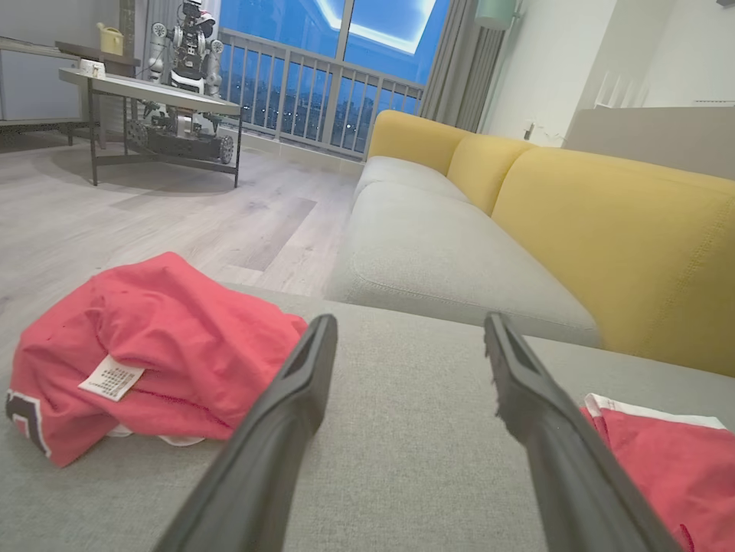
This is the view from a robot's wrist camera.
<question>Distance of point (406, 56) from the lens? Use a full sentence.</question>
<answer>From the viewpoint of this photo, point (406, 56) is 3.07 metres away.</answer>
<question>Does point (381, 264) fall at a range of less than 1.4 metres from the camera?</question>
<answer>Yes.</answer>
<question>Point (162, 125) and point (549, 439): distance? Use a full sentence.</question>
<answer>The 3D distance between point (162, 125) and point (549, 439) comes to 2.82 metres.</answer>
<question>Next: point (722, 463) or point (549, 439), which is closer to the camera? Use a full sentence.</question>
<answer>Of point (722, 463) and point (549, 439), the shallower in depth is point (549, 439).</answer>
<question>Estimate the distance between the camera and point (376, 145). Use a full sentence.</question>
<answer>Looking through the camera, point (376, 145) is about 2.54 metres away.</answer>
<question>Estimate the camera's range to point (465, 151). Use a full sentence.</question>
<answer>The distance between the lens and point (465, 151) is 2.11 metres.</answer>
<question>How far from point (722, 463) is point (376, 145)? Use a full sentence.</question>
<answer>The distance from point (376, 145) to point (722, 463) is 2.52 metres.</answer>
<question>Give the 3D distance separating point (406, 56) and point (381, 264). Use a full sentence.</question>
<answer>The 3D distance between point (406, 56) and point (381, 264) comes to 3.01 metres.</answer>
